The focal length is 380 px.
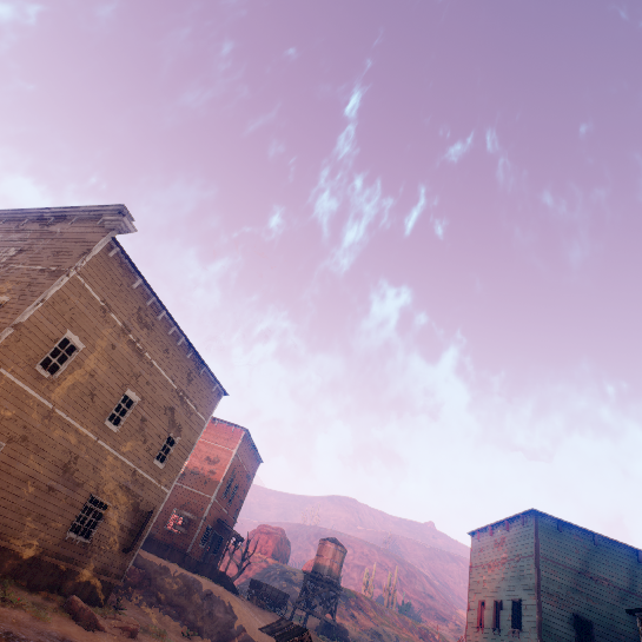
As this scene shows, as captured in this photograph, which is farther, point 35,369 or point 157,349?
point 157,349

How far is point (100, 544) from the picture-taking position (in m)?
16.3

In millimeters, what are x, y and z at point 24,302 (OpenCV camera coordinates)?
(-10569, -682, 12836)

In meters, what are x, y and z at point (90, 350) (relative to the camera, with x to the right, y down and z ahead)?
(-9.27, 1.16, 14.69)

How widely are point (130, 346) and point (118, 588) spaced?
49.9 ft

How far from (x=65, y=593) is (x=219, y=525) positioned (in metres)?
20.1

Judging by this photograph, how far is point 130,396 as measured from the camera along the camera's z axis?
16811mm

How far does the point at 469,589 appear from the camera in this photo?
85.2 feet

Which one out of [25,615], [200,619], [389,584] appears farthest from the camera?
[389,584]

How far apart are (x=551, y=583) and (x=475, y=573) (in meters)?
7.17

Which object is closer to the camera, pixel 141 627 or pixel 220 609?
pixel 141 627

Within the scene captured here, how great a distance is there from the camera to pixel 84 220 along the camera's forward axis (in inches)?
649

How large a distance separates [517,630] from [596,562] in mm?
5285

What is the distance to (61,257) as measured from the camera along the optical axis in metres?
14.5

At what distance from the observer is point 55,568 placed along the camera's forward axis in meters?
14.6

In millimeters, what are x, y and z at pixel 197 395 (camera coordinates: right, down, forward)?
(-7035, 4139, 21151)

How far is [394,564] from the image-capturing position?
253ft

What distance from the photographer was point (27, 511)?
13.2m

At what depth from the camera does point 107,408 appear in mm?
15786

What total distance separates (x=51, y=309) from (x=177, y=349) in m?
6.85

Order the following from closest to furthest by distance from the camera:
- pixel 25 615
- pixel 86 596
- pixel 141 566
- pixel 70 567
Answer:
pixel 25 615 < pixel 70 567 < pixel 86 596 < pixel 141 566

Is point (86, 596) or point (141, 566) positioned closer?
point (86, 596)

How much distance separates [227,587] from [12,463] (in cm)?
2421
